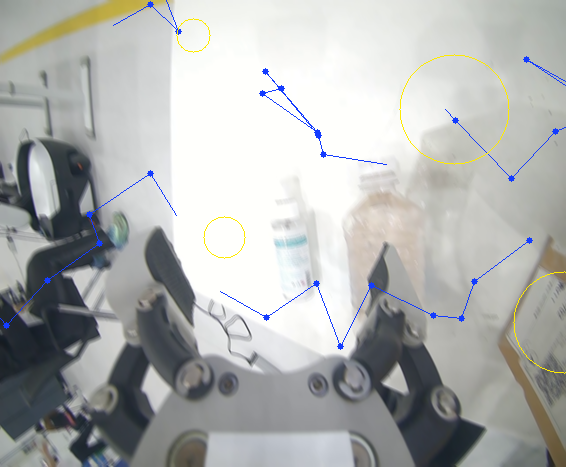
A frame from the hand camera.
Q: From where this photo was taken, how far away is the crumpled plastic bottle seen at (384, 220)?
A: 6.9 inches.
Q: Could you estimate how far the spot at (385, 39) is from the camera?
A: 6.7 inches.
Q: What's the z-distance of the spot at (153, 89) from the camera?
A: 40.6 inches.
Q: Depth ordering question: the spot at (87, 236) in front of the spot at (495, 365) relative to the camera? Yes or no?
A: No.
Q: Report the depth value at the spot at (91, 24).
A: 43.0 inches.
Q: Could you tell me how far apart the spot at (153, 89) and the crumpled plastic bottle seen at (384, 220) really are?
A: 52.5 inches.
